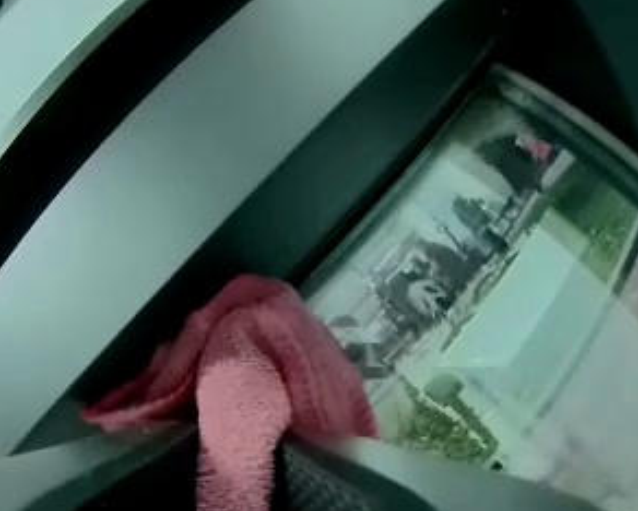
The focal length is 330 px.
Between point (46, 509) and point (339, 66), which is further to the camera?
point (339, 66)

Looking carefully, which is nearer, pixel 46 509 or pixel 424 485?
pixel 46 509

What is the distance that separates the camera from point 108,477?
5.3 cm

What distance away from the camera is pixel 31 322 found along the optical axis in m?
0.063

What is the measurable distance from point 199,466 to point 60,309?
2.51 inches

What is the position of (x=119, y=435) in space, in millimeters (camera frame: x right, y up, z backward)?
(-54, -53, -75)

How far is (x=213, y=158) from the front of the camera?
73mm

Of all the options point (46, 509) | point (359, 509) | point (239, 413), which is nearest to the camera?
point (46, 509)

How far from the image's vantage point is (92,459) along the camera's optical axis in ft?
0.190

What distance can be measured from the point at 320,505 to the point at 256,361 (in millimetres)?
45

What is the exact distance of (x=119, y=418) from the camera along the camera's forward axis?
0.089 meters

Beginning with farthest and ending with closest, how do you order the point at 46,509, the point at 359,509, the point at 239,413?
1. the point at 239,413
2. the point at 359,509
3. the point at 46,509

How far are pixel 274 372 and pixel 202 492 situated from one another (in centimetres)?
4.5

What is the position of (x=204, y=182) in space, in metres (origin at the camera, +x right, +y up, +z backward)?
(-0.026, 0.017, -0.072)

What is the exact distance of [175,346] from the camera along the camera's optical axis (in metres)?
0.096

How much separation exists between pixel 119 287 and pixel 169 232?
18mm

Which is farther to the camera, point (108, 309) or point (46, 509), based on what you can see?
point (108, 309)

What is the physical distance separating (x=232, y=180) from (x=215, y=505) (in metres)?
0.096

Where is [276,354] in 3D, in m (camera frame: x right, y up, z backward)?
(-0.013, -0.032, -0.103)

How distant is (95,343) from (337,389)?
0.079 metres

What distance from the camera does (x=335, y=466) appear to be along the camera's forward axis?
77 mm

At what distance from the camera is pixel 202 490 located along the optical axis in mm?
85

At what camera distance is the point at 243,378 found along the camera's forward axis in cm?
9.5
